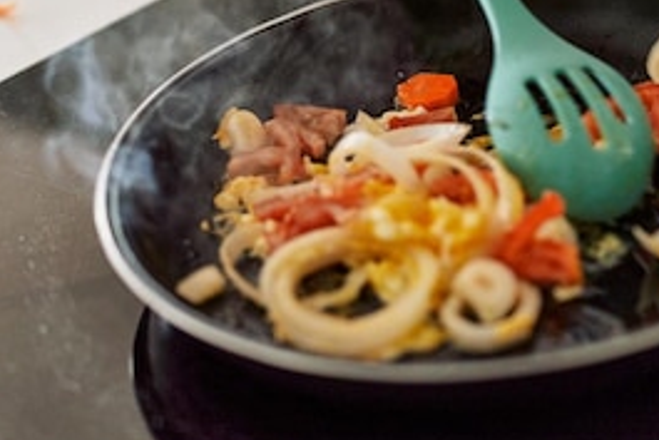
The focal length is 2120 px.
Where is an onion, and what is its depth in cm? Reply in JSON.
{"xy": [339, 329], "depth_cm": 69.3}
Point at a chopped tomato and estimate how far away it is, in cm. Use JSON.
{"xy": [538, 247], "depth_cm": 73.2}
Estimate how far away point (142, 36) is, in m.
0.99
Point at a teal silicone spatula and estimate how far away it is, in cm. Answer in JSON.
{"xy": [548, 88], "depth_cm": 78.9}
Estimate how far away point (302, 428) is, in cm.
70.3
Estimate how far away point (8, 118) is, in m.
0.91
